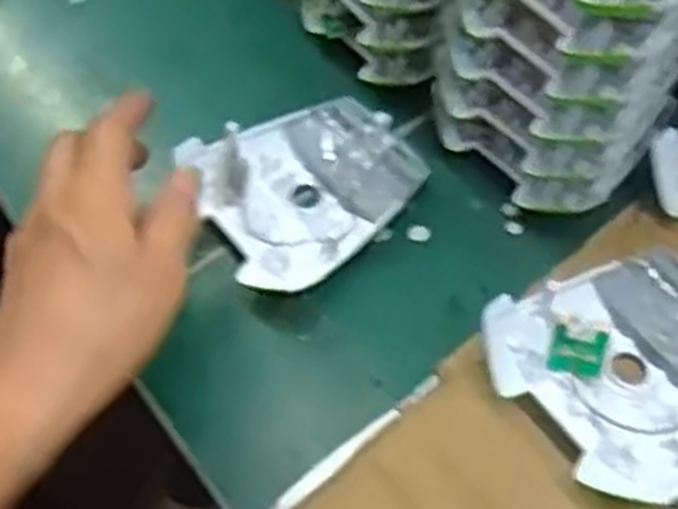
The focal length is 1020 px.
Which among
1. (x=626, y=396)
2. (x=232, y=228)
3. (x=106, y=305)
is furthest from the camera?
(x=232, y=228)

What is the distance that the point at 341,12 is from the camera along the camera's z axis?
554mm

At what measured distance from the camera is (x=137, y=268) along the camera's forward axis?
1.332 feet

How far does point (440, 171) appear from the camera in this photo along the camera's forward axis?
1.712ft

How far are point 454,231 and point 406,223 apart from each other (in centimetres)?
2.4

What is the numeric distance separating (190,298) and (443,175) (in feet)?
0.465

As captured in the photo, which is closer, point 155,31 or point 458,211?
point 458,211

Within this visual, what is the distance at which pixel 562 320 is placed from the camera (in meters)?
0.461

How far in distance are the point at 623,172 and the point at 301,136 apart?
6.35 inches

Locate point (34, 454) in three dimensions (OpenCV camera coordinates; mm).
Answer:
(-112, 73, 376)

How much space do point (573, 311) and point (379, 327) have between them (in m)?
0.089

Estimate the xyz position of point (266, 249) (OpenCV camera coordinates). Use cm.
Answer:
(-3.6, -0.3, 49.8)

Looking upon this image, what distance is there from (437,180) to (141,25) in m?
0.224

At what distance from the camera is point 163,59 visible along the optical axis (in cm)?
62.4

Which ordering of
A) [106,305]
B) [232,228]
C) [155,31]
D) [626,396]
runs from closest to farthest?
[106,305], [626,396], [232,228], [155,31]

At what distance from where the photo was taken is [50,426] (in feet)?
1.234

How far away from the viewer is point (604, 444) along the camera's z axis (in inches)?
16.82

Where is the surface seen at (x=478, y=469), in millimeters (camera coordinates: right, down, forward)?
(57, 89, 433)

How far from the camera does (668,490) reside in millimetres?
411

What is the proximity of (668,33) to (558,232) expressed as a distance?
116 mm

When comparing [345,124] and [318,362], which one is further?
[345,124]

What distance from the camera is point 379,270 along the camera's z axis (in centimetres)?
50.2

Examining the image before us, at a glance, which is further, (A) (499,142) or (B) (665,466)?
(A) (499,142)
